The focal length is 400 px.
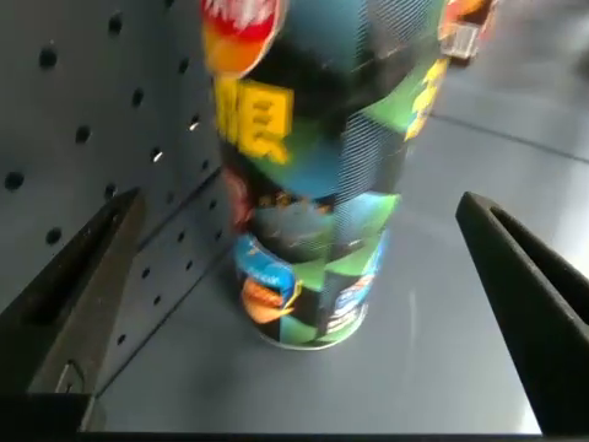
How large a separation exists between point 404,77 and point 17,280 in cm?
12.8

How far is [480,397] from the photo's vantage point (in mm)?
188

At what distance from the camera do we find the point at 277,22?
87 mm

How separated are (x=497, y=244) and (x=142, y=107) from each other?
122 millimetres

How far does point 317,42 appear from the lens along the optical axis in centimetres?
8.8

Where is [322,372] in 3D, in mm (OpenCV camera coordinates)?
(13, 72, 192)

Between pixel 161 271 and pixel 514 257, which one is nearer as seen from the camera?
pixel 514 257

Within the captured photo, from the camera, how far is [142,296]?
184 millimetres

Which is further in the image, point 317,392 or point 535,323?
point 317,392

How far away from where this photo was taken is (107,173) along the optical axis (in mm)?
140

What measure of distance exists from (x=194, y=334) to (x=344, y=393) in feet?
0.26

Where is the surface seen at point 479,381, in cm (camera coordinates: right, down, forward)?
(8.6, 7.5, 19.3)

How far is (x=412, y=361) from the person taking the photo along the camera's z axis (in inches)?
7.78

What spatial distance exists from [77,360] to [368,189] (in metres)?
0.09

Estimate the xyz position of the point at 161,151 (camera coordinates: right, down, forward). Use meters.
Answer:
(-0.053, -0.028, 0.159)

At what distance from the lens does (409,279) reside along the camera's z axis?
0.23 metres

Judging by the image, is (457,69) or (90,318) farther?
(457,69)

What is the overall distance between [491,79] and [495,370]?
299mm

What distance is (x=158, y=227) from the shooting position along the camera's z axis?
17.6 cm

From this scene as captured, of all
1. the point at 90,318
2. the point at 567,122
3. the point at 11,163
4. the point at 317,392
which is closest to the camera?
the point at 90,318

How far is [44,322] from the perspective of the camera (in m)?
0.08

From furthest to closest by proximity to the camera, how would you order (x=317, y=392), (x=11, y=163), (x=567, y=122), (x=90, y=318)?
1. (x=567, y=122)
2. (x=317, y=392)
3. (x=11, y=163)
4. (x=90, y=318)

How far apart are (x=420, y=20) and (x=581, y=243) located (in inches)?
8.97
